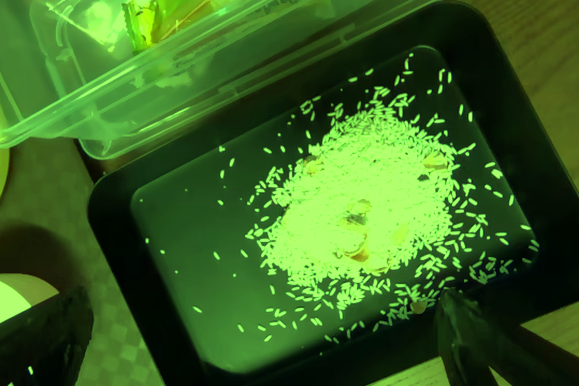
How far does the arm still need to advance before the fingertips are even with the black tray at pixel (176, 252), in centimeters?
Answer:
14.7 centimetres more.
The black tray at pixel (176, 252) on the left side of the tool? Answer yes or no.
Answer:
Yes
